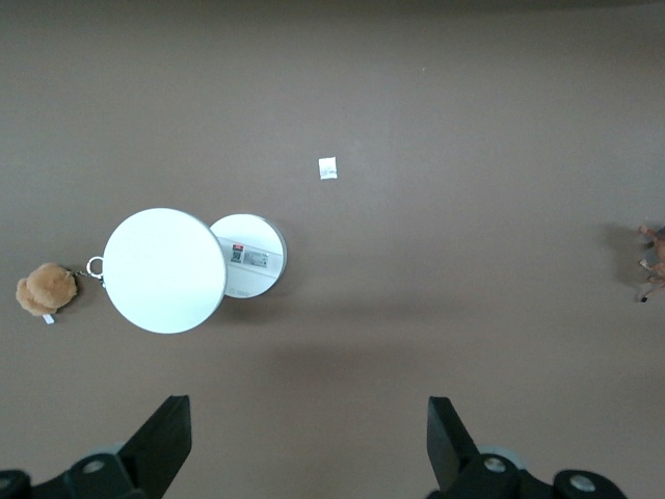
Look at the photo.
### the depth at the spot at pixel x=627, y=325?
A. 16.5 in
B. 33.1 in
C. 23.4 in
C

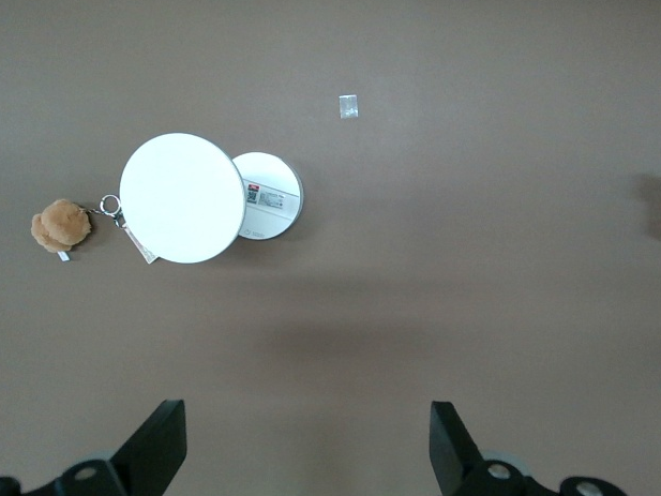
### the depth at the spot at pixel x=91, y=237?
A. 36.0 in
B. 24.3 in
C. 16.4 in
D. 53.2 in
B

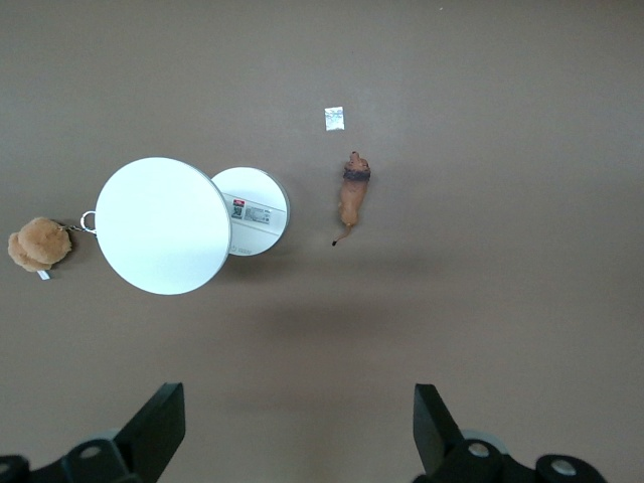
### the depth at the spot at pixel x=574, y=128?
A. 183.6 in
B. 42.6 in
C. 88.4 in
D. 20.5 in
D

